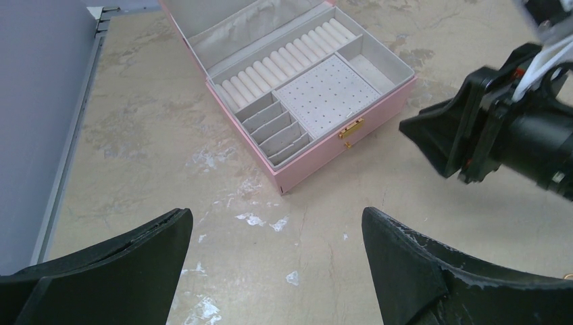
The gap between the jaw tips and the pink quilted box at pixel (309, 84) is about 27.6 cm.
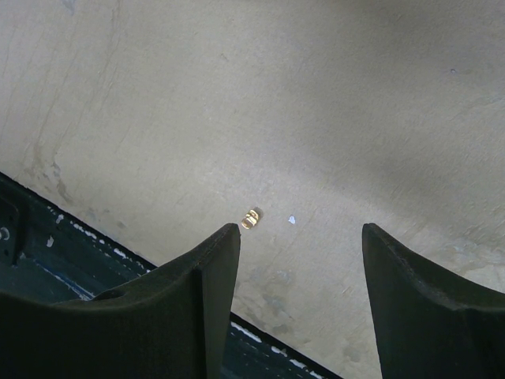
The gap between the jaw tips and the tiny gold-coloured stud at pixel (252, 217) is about 10.9 cm.
